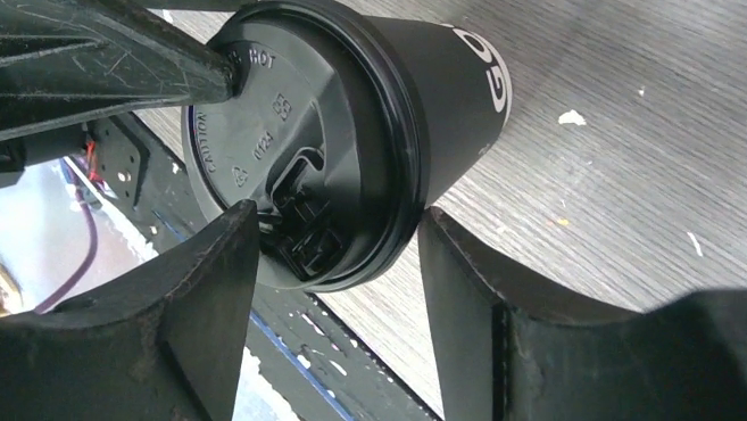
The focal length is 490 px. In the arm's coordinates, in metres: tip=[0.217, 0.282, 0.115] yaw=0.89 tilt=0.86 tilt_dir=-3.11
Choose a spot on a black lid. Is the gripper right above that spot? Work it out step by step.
Black lid: pixel (289, 148)
Where the gripper would land: (338, 213)
Offset right in the image ≈ -0.008 m
Offset up in the image ≈ 0.022 m
Image right, in the arm's axes = (cos(yaw), sin(yaw)) = (cos(0.89), sin(0.89)) = (0.629, 0.777)
Image up, in the arm's axes = (-sin(yaw), cos(yaw)) = (-0.777, 0.629)
Move = offset right × image right + offset up × image up = -0.008 × (0.629, 0.777) + 0.022 × (-0.777, 0.629) = (-0.022, 0.008) m
Goal = tip + move = (0.217, 0.282) + (-0.022, 0.008) = (0.195, 0.290) m
Length of the move = √((-0.022)² + 0.008²) = 0.023 m
Lined up (within 0.02 m)? 0.023 ≥ 0.02, so no
